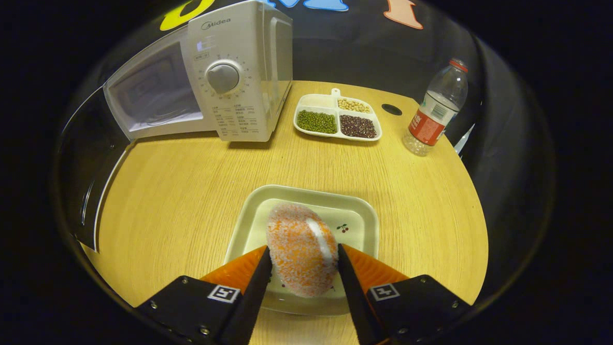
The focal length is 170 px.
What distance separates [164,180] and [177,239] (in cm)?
11.7

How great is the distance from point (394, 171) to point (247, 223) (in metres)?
0.220

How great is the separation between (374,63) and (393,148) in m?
0.417

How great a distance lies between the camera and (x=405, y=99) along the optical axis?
401 millimetres

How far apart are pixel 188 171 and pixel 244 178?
0.101 m

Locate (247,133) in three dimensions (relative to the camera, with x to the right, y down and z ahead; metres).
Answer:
(-0.081, -0.062, 0.214)

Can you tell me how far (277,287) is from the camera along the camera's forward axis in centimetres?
12.6

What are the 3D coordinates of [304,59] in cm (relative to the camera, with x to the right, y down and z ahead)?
(-0.4, -42.0, 42.3)

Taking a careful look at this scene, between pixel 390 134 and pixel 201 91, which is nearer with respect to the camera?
pixel 201 91

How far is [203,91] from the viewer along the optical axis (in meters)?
0.149

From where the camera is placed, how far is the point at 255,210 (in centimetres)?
18.3

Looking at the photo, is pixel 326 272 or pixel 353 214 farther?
pixel 353 214

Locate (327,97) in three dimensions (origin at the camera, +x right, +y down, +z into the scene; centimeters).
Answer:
(4.7, -18.9, 33.4)

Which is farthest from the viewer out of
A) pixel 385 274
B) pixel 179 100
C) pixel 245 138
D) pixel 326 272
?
pixel 179 100

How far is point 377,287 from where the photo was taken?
0.064 meters

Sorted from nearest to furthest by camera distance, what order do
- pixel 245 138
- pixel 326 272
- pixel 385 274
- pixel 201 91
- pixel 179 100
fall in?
pixel 385 274 < pixel 326 272 < pixel 201 91 < pixel 245 138 < pixel 179 100

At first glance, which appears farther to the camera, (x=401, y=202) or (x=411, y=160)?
(x=411, y=160)

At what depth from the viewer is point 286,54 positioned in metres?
0.246

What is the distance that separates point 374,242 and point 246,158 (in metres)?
0.209

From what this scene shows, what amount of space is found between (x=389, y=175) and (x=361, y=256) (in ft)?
0.496

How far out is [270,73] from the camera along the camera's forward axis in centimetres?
18.0

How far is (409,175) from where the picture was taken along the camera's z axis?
0.742 ft

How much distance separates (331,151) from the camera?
0.813 feet
